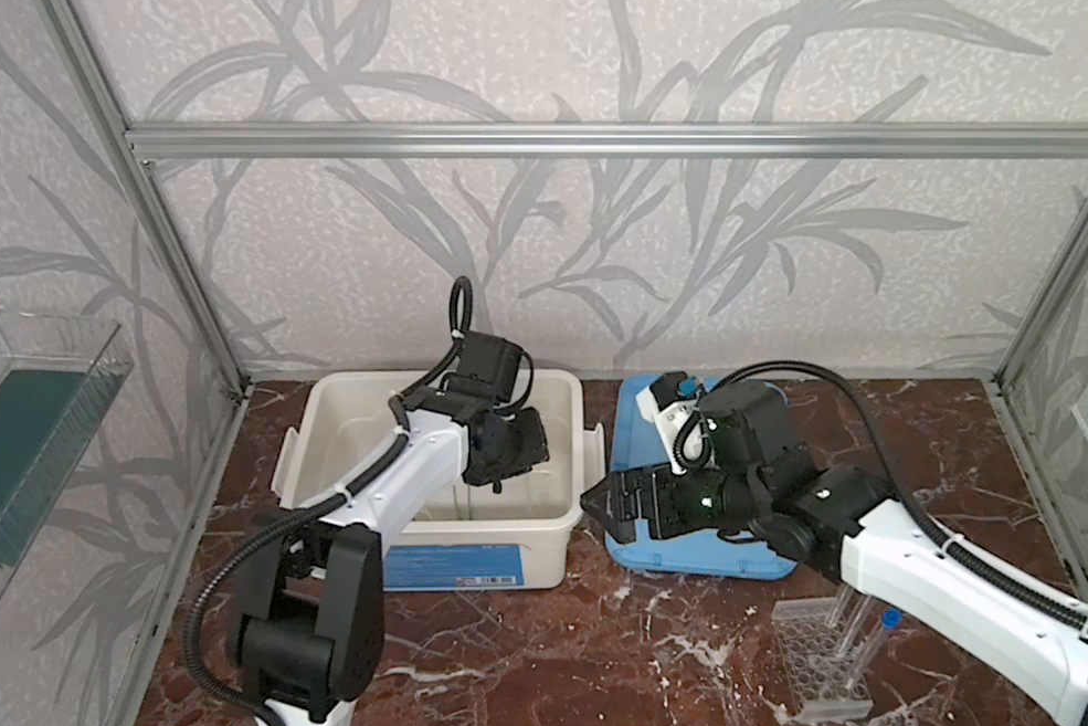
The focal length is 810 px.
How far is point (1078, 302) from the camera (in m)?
1.123
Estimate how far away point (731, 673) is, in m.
0.938
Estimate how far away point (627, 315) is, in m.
1.204
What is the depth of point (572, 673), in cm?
93.7
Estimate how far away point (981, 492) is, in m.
1.105
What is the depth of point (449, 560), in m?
0.936
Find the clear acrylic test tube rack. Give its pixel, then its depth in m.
(809, 633), 0.940 m
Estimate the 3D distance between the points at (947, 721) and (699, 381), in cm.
49.9
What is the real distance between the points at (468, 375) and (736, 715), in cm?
47.7
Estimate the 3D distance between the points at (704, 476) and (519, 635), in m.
0.371
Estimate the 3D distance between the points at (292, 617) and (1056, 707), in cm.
49.4
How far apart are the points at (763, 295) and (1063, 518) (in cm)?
52.0
